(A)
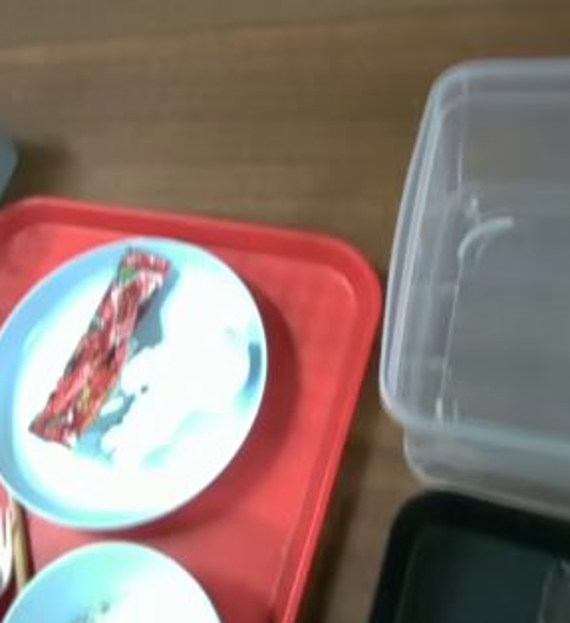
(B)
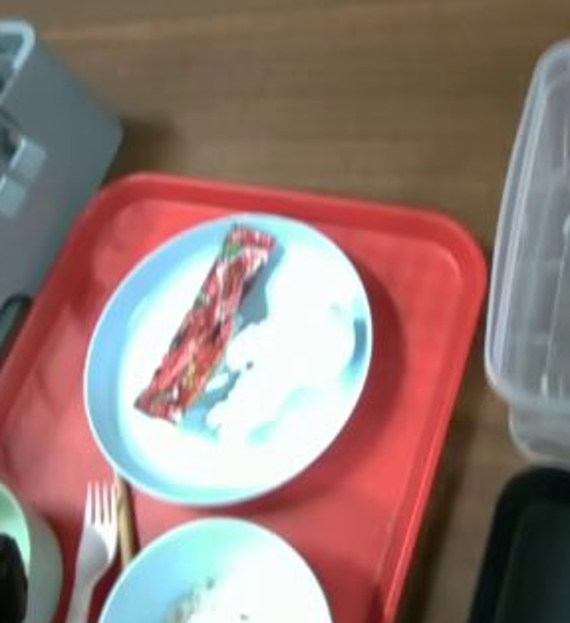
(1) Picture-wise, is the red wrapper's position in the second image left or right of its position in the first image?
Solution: right
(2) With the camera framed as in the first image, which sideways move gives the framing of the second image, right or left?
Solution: left
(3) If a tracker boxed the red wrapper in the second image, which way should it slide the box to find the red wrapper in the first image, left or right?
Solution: left
